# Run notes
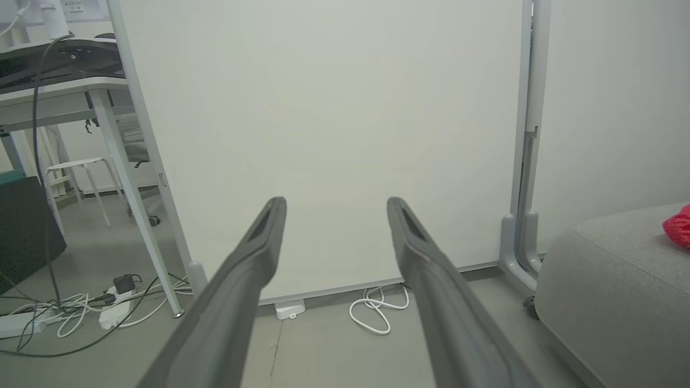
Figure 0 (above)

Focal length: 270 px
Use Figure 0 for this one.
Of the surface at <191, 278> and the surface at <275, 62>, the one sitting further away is the surface at <191, 278>.
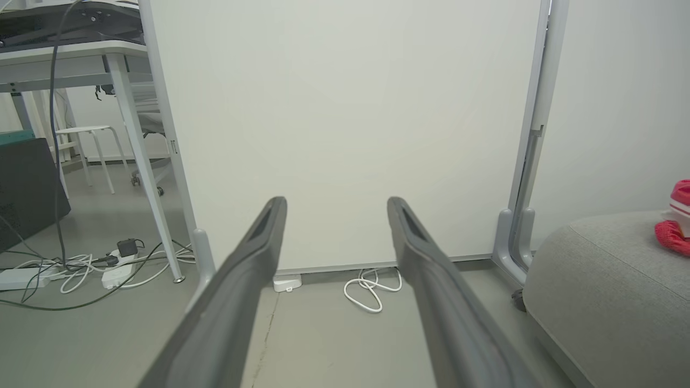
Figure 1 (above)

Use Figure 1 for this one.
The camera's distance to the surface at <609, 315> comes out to 40.8 cm.
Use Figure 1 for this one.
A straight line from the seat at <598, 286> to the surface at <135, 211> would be 205.5 cm long.
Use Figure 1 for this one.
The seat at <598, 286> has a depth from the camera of 43.5 cm.
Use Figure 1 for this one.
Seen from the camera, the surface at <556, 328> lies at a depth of 51.7 cm.
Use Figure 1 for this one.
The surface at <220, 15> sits 60.1 cm from the camera.
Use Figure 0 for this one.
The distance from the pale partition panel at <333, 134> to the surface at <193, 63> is 36.8 cm.
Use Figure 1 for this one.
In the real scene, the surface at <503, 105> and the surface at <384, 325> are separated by 68.9 cm, point to point.
